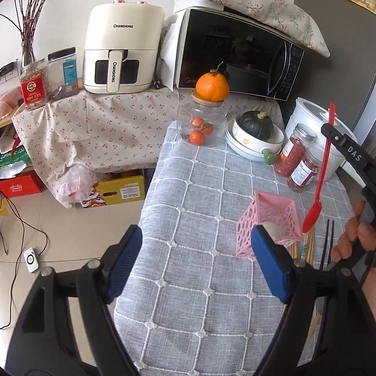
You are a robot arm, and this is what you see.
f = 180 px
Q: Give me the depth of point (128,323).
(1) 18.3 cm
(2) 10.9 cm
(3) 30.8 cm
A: (1) 18.3 cm
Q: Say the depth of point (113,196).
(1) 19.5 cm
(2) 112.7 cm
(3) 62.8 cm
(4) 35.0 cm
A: (3) 62.8 cm
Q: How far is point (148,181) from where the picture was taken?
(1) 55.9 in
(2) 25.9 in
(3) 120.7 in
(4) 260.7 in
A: (2) 25.9 in
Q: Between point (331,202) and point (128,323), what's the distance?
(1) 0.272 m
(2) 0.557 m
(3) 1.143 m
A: (2) 0.557 m
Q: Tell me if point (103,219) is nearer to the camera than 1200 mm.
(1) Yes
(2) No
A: (1) Yes
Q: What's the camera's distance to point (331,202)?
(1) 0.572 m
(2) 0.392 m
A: (2) 0.392 m
